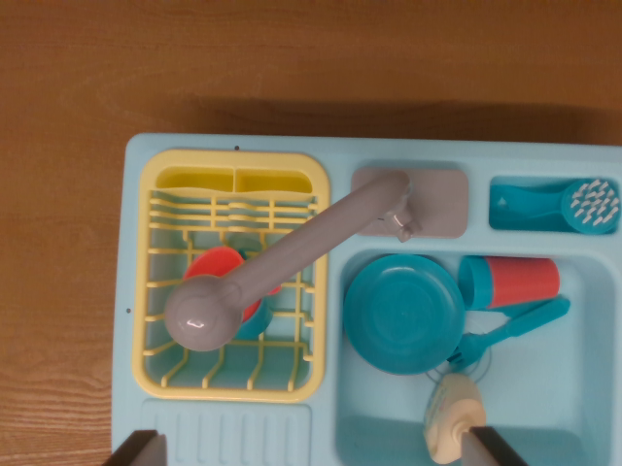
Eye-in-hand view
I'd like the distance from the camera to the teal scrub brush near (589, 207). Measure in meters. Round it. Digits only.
0.42

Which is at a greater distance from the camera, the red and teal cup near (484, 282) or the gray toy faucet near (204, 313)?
red and teal cup

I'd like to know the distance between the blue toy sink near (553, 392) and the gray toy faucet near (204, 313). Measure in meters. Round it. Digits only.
0.36

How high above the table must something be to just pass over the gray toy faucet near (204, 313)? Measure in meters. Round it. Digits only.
0.30

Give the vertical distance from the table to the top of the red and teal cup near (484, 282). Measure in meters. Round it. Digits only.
0.08

